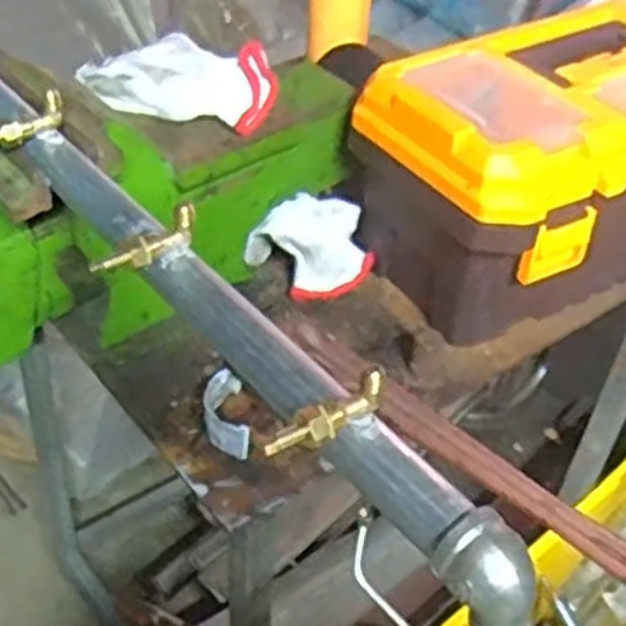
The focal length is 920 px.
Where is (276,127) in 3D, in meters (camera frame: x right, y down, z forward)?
(-0.030, -0.150, 0.757)

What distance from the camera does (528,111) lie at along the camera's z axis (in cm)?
74.3

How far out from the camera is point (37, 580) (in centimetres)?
140.5

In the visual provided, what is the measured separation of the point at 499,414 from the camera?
5.589 ft

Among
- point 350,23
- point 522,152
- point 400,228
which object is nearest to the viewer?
point 522,152

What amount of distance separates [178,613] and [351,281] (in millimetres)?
749

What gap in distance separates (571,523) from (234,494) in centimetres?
25.0

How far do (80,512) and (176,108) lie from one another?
35.01 inches

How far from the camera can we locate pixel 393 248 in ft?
2.781

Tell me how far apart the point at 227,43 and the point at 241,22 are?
0.057 m

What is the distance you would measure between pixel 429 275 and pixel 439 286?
14 millimetres

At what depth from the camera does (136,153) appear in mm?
703

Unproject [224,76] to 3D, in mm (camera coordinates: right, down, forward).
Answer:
(-73, -193, 763)

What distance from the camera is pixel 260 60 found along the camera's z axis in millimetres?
765

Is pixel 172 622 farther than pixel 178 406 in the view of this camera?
Yes

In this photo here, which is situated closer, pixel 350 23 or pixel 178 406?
pixel 178 406

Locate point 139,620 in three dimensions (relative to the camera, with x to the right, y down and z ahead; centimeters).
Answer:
(-26.5, 46.9, 136.6)

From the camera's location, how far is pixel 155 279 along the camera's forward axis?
517 mm

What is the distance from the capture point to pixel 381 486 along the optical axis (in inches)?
16.29

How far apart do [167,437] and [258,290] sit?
0.172m

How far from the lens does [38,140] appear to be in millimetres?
601

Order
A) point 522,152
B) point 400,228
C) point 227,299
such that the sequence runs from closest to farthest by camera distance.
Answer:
point 227,299, point 522,152, point 400,228

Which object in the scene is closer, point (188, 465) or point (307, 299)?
point (188, 465)
